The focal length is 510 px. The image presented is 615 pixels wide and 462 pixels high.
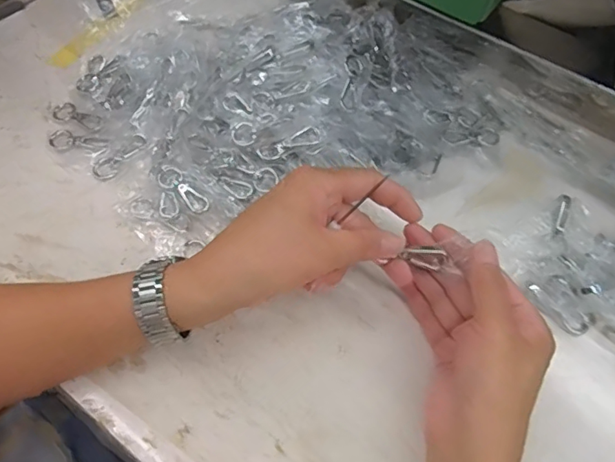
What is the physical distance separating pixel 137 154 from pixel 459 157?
0.992 feet

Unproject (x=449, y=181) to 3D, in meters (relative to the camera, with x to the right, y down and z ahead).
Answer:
(0.131, -0.046, 0.485)

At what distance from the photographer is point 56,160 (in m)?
0.458

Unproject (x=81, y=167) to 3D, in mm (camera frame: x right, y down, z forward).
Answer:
(-210, -58, 458)

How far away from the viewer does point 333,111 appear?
1.510 feet

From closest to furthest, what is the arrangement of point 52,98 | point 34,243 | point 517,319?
point 517,319 < point 34,243 < point 52,98

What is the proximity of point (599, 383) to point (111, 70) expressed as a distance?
0.505 metres

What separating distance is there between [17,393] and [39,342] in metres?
0.046

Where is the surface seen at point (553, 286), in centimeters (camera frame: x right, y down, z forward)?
(18.7, 4.2, 41.0)

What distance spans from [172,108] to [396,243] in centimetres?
24.8

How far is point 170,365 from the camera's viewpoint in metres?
0.388

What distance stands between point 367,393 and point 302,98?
0.254m

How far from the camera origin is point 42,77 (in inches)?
19.96

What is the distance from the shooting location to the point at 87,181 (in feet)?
1.488

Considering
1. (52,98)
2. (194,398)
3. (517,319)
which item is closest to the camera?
(517,319)

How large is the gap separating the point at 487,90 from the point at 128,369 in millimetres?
415

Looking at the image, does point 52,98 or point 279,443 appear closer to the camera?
point 279,443

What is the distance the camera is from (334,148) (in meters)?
0.455

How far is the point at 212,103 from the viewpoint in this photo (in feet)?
1.543

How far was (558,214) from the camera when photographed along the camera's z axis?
463 millimetres

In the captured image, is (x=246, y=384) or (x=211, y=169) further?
(x=211, y=169)

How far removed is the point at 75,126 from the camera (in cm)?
47.5

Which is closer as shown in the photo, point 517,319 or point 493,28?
point 517,319
